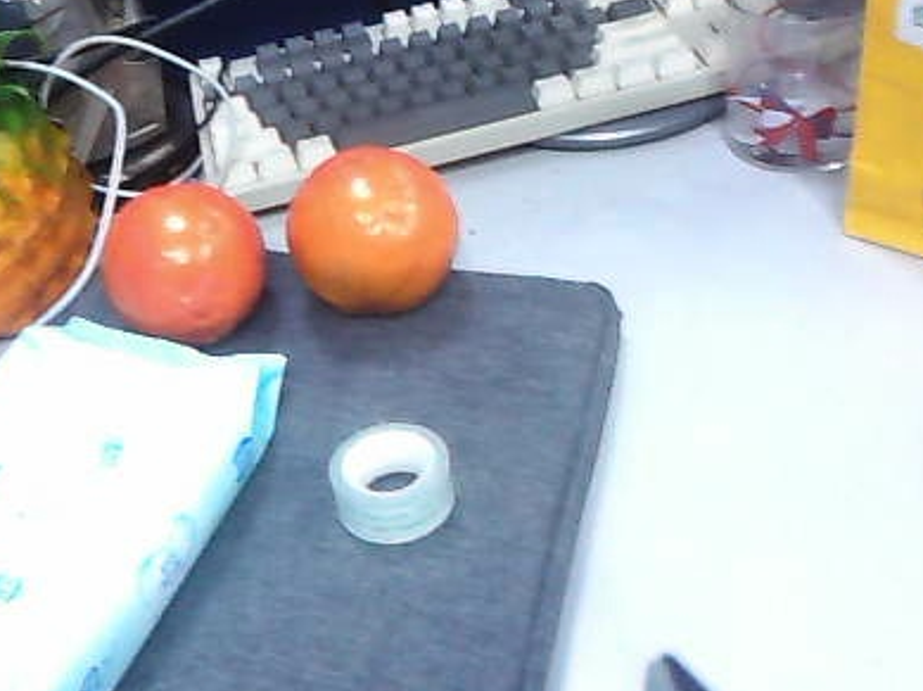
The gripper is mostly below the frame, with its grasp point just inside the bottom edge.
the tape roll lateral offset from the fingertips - 29mm right
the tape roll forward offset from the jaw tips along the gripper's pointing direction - 256mm
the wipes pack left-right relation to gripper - left
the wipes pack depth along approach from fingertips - 223mm
